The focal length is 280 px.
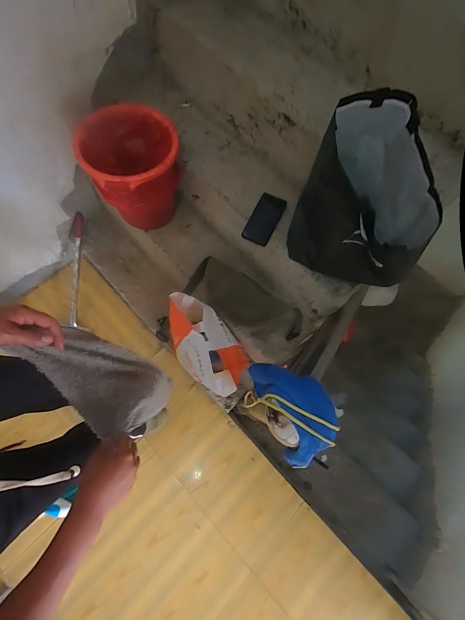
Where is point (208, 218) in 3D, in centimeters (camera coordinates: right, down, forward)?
(-8.6, -32.9, 99.2)

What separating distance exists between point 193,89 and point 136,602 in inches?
70.50

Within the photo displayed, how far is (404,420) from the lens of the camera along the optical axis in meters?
1.638

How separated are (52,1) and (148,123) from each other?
372 millimetres

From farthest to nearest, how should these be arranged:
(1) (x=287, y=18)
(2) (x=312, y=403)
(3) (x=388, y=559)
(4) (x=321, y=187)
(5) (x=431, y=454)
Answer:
1. (5) (x=431, y=454)
2. (3) (x=388, y=559)
3. (1) (x=287, y=18)
4. (4) (x=321, y=187)
5. (2) (x=312, y=403)

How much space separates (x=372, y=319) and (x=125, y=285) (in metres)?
1.927

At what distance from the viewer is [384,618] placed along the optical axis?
3.036 feet

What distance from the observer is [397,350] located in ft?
7.284

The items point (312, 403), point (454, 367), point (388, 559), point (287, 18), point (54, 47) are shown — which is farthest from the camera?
point (454, 367)

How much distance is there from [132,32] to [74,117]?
1.060ft

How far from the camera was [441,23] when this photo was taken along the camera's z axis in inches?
21.22

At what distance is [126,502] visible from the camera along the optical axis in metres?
1.031

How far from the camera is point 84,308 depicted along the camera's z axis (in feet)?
4.299

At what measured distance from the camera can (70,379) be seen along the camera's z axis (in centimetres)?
48.8

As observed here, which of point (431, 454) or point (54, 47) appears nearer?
point (54, 47)

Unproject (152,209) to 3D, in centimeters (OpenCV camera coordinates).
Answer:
(-24.6, -30.9, 85.0)

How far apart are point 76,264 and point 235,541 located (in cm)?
127.0

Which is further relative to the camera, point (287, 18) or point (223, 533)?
point (223, 533)

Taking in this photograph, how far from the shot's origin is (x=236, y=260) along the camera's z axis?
3.290ft

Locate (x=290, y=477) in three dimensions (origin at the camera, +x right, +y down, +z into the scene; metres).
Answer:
(0.276, 0.790, 1.307)

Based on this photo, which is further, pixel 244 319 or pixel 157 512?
pixel 157 512

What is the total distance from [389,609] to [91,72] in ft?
6.685

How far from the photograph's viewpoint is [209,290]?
90.7cm
